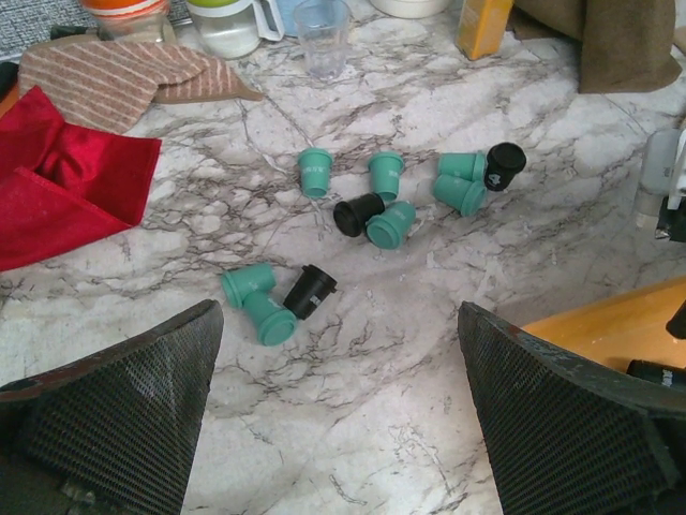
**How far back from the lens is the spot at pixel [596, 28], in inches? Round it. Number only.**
18

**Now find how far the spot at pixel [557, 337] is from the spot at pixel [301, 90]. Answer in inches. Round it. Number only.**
15

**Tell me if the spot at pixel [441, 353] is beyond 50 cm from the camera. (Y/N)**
N

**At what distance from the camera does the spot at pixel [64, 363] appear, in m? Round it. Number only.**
0.36

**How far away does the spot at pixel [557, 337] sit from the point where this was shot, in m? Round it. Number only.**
0.32

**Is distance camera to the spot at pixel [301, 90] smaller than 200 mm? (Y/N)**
N

